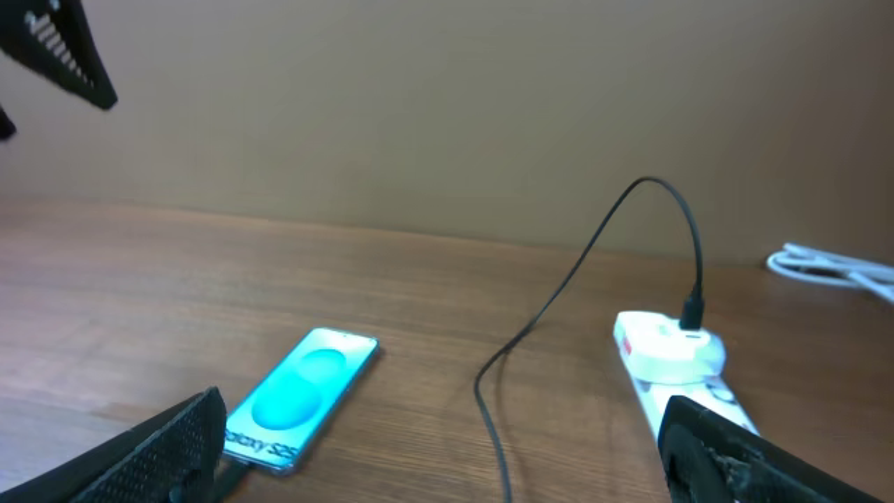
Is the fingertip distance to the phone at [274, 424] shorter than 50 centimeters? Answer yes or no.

Yes

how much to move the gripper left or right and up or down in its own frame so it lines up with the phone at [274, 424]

Left 12.0 centimeters; down 17.4 centimeters

